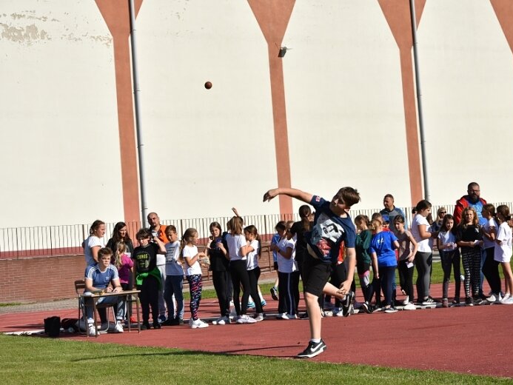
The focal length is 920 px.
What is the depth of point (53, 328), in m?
15.242
